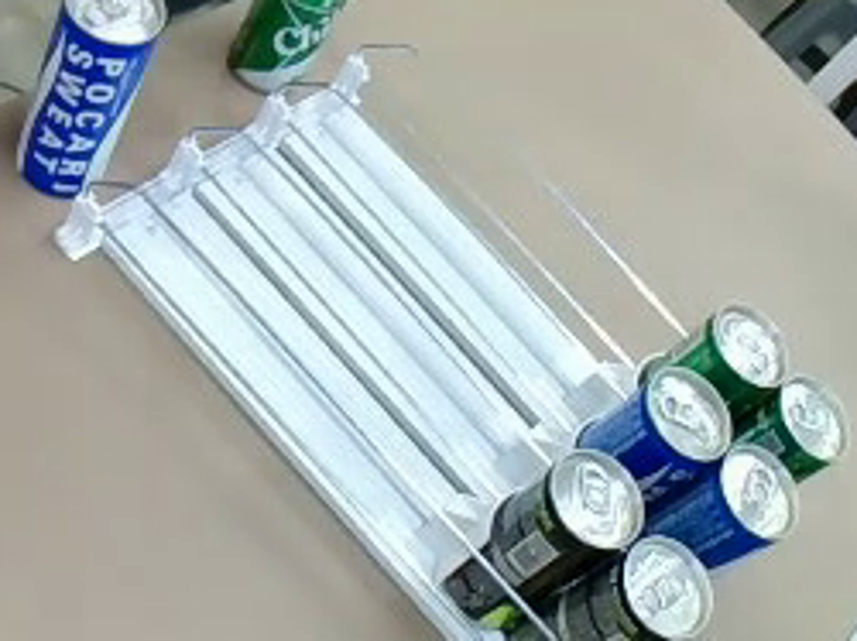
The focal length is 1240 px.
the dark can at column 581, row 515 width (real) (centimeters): 4.9
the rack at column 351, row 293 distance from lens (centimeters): 71.9
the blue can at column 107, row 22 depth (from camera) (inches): 22.5
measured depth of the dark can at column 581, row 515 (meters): 0.572
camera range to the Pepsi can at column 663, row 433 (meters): 0.594
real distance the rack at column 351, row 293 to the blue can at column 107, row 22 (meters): 0.221
